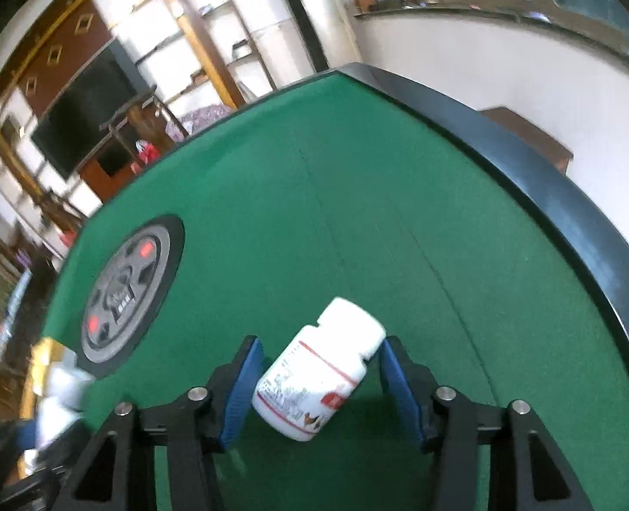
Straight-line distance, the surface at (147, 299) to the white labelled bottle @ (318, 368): 207 mm.
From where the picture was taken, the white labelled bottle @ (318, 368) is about 97 mm away.
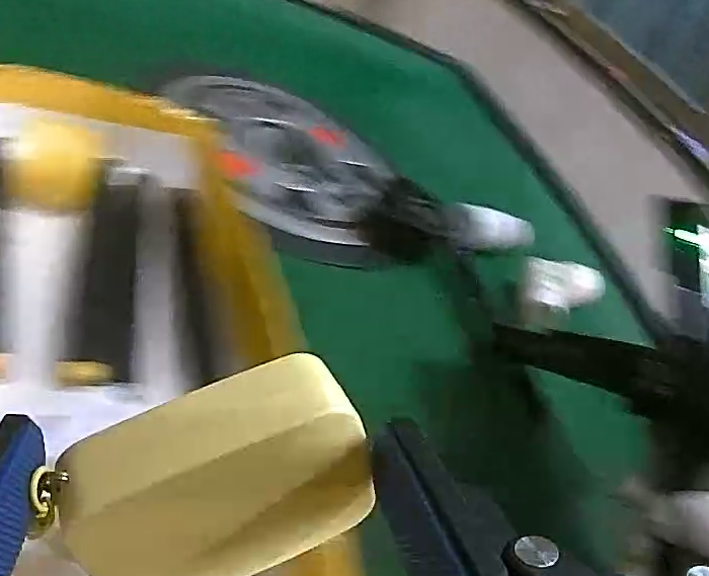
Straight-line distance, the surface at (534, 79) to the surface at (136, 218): 1553 mm.
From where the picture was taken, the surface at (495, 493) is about 320 mm away.
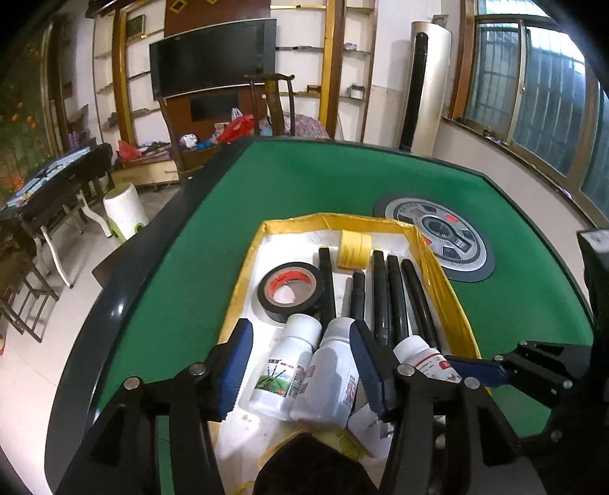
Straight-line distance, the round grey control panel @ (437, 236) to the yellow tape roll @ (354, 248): 189 mm.
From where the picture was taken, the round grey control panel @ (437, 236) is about 324 mm away.
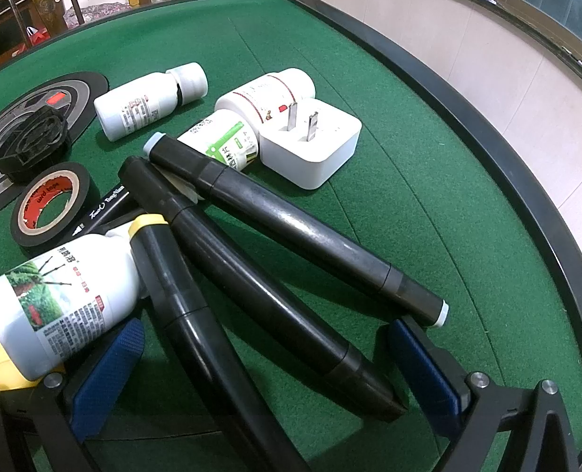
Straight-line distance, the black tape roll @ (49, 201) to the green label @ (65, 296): 114 mm.
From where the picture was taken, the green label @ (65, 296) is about 68 mm away.
